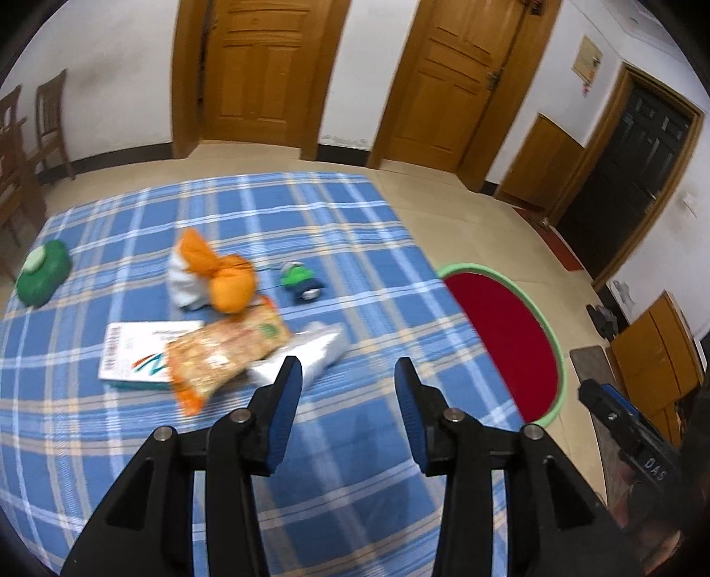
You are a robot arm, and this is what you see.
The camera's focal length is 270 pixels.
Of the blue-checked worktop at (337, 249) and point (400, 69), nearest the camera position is the blue-checked worktop at (337, 249).
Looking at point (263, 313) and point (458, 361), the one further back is point (458, 361).
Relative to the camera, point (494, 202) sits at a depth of 196.8 centimetres.
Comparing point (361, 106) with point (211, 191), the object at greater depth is point (361, 106).
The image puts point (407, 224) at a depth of 137.6 centimetres.
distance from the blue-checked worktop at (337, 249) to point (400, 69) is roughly 159.6 centimetres
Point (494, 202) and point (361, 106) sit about 132.6 centimetres from each other.
